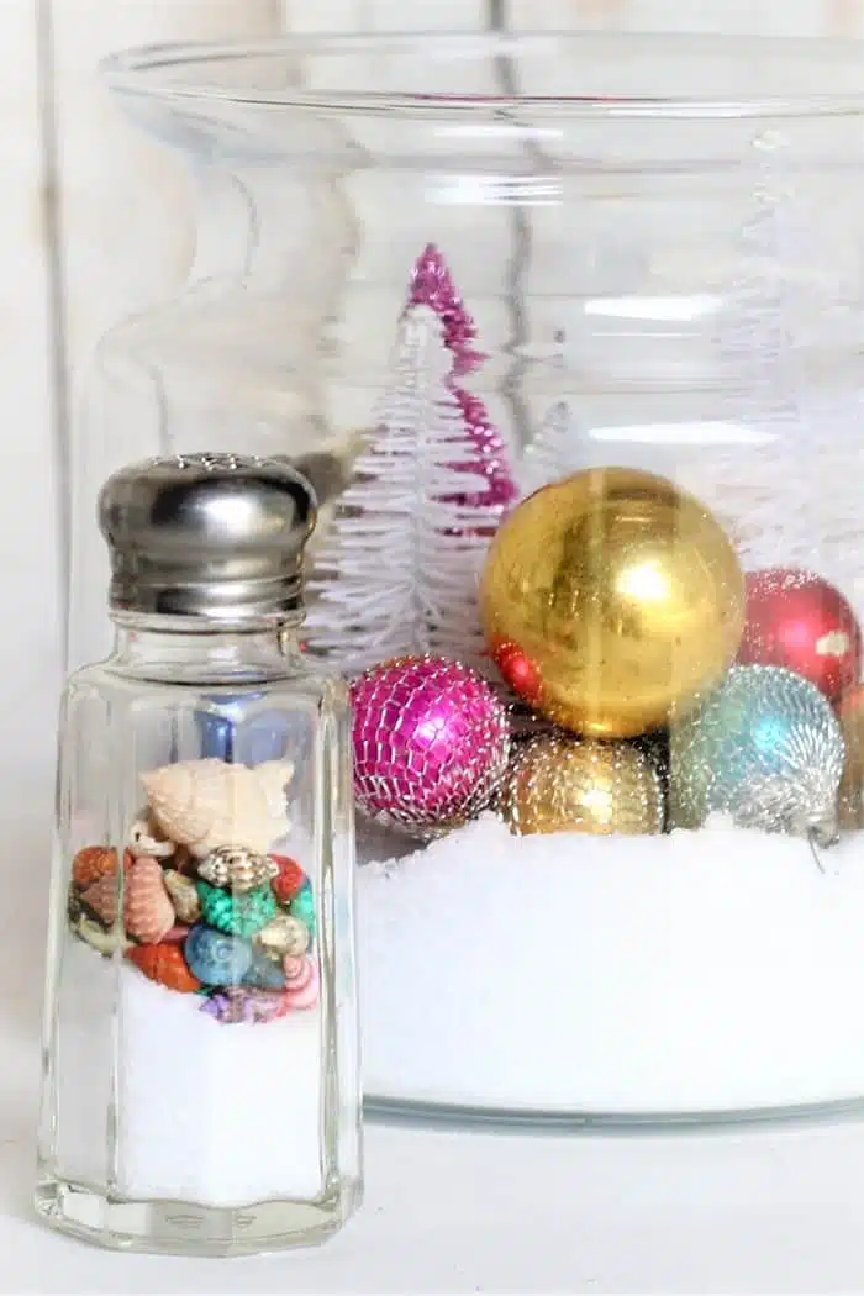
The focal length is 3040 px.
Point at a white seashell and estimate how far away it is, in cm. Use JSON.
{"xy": [220, 804], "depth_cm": 41.0}
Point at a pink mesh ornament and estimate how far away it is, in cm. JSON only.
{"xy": [426, 744], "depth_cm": 43.2}
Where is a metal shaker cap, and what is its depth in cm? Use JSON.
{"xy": [207, 537], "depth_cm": 40.2}
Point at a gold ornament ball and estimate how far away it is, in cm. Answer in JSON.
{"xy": [612, 600], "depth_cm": 43.1}
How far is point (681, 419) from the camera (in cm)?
44.6
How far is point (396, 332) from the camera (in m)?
0.46
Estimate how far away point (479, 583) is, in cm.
45.0
